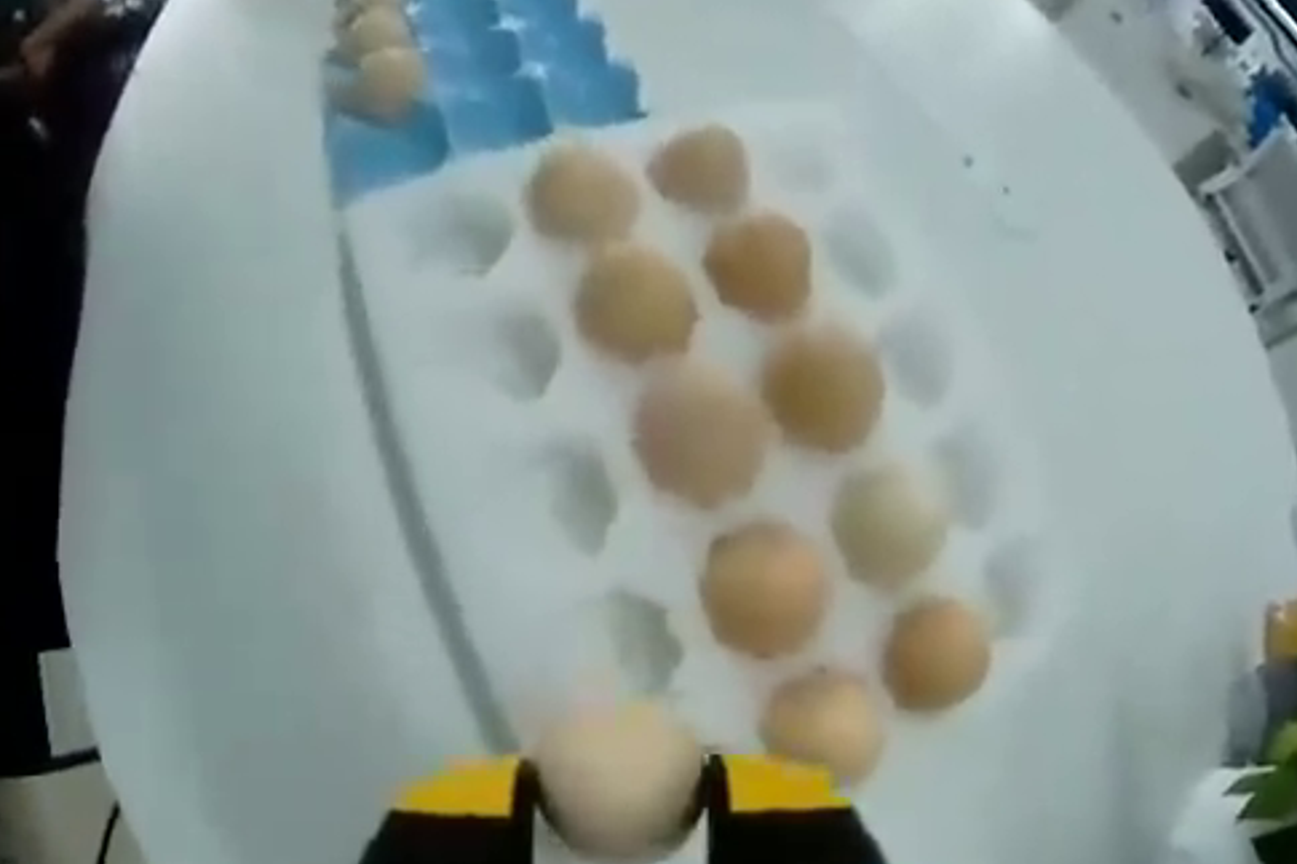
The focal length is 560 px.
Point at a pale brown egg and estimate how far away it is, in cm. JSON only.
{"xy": [701, 429], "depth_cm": 17.4}
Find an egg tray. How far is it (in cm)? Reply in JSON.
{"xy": [522, 68], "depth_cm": 21.3}
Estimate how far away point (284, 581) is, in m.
0.19
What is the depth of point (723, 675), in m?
0.17
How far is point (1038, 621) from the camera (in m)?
0.21
